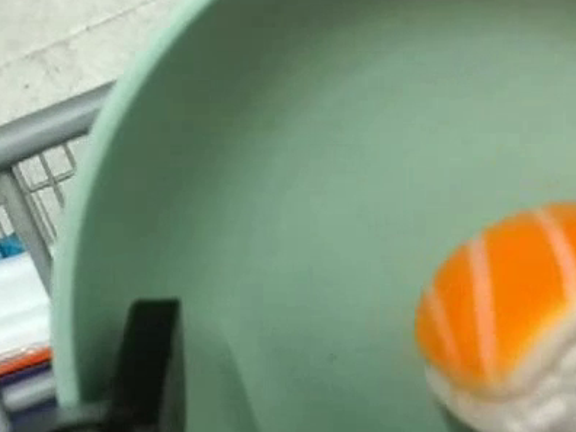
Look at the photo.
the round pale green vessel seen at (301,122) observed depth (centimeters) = 16.1
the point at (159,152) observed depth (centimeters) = 14.8
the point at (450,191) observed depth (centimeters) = 16.4
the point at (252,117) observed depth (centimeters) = 15.7
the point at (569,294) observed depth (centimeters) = 15.0
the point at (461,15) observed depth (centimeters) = 15.6
